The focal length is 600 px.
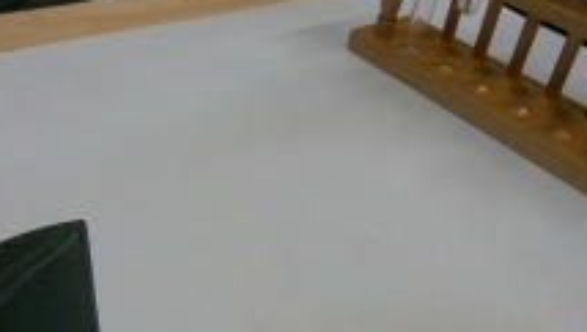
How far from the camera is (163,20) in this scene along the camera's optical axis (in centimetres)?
49.1

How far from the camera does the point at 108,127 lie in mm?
328

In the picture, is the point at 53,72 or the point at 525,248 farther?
the point at 53,72

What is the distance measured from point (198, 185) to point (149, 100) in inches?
3.28

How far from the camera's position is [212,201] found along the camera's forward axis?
28.9 cm

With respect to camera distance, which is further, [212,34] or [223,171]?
[212,34]

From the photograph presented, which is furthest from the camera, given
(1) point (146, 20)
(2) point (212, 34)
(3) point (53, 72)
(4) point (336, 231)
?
(1) point (146, 20)

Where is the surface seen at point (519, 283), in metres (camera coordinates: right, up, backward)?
(0.104, -0.054, -0.264)

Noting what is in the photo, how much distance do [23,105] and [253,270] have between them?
171mm

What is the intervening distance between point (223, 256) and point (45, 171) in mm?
101

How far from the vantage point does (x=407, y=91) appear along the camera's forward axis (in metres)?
0.399

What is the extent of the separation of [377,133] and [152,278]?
0.548 ft

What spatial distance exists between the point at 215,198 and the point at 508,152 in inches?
7.12

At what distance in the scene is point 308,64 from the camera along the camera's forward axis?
1.364ft

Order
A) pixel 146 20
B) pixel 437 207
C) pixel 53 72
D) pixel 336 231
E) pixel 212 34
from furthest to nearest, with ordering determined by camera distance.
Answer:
pixel 146 20, pixel 212 34, pixel 53 72, pixel 437 207, pixel 336 231

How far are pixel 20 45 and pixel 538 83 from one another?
0.356 meters

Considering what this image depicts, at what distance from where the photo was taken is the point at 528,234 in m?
0.293

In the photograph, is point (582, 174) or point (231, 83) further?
point (231, 83)

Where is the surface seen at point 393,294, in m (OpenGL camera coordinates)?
(0.043, -0.056, -0.251)

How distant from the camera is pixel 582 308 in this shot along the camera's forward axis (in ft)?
0.840

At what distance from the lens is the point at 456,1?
1.368 feet

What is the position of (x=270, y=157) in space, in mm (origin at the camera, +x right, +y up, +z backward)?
(-12, 4, -323)

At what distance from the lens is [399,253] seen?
0.273 meters
